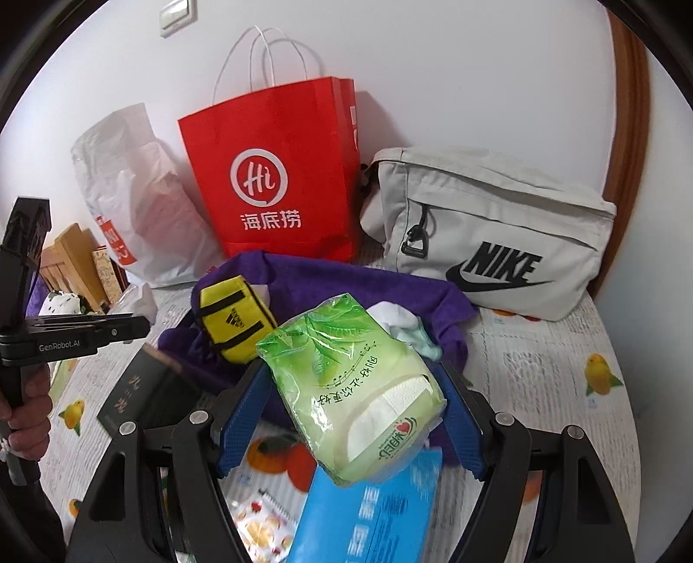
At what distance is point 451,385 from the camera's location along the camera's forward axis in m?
0.093

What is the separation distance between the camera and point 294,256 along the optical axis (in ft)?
1.241

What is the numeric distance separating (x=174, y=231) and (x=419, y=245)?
36.8cm

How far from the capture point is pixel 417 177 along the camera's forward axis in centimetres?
27.3

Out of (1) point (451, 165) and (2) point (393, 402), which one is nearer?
(2) point (393, 402)

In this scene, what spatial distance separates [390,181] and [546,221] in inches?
7.70

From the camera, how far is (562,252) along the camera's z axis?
24.5cm

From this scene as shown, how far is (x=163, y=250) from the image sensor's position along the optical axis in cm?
34.5

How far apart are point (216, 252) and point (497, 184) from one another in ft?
1.447

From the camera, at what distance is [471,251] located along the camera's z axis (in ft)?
0.911

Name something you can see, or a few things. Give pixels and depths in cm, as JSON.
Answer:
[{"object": "green tissue pack", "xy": [351, 389], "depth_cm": 9.6}, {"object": "yellow pouch", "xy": [236, 320], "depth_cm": 29.1}]

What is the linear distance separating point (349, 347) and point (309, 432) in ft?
0.127

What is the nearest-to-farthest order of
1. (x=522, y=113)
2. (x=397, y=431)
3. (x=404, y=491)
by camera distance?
(x=397, y=431)
(x=404, y=491)
(x=522, y=113)

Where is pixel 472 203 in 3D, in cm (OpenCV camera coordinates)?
(13.3, -10.1, 26.1)

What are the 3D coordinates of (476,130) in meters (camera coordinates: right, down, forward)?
(0.194, -0.256, 0.326)

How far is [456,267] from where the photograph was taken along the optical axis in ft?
0.969

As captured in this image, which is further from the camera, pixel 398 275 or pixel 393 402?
pixel 398 275

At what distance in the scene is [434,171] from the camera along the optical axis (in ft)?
0.855
